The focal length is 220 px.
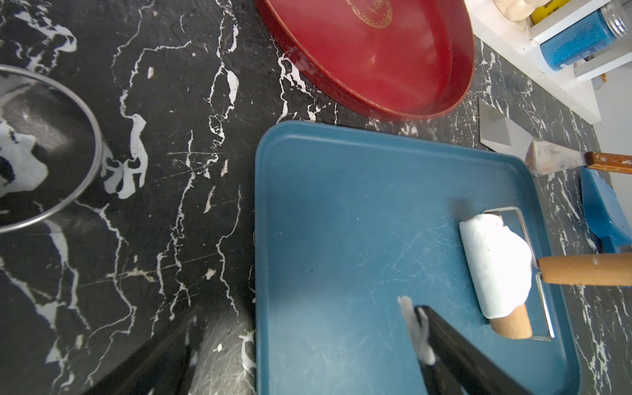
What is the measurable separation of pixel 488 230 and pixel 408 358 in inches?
5.41

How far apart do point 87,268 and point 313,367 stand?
149 mm

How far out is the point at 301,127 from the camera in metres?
0.180

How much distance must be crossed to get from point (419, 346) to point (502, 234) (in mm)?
193

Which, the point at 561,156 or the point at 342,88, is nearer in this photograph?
the point at 342,88

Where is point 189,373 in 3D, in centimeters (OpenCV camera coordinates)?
(-4.5, 6.4, 8.3)

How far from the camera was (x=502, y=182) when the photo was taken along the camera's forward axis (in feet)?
0.954

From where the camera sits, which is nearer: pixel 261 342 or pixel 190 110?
pixel 261 342

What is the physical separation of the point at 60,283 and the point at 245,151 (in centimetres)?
12.3

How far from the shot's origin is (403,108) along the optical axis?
9.59 inches

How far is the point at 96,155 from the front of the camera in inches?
4.78

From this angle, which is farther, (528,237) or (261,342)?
(528,237)

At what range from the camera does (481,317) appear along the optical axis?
226 millimetres

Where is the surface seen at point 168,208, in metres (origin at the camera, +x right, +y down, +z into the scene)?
(-0.090, 0.010, 0.142)

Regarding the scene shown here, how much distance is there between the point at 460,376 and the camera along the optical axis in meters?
0.075

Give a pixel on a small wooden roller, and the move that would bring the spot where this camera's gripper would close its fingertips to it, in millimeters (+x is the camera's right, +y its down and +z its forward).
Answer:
(511,323), offset (194, 67, 116)

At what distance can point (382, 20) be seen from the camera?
10.23 inches

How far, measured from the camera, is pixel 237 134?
0.170 metres
